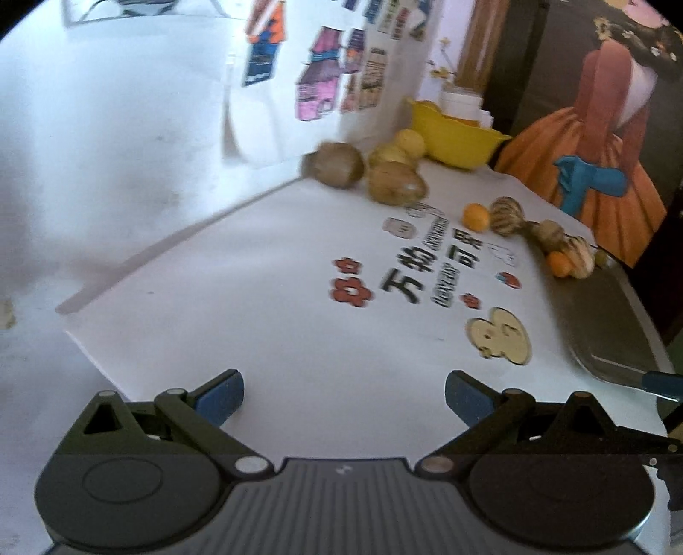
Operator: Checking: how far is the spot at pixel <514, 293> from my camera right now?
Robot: Maybe 28 centimetres.
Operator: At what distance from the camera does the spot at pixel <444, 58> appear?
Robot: Roughly 52 centimetres.
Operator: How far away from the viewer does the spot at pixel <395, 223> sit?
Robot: 33 centimetres from the camera.
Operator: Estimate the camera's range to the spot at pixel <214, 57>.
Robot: Roughly 16 centimetres.
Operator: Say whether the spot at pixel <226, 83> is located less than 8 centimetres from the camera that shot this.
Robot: Nope
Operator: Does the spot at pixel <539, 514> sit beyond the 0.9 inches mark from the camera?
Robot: Yep
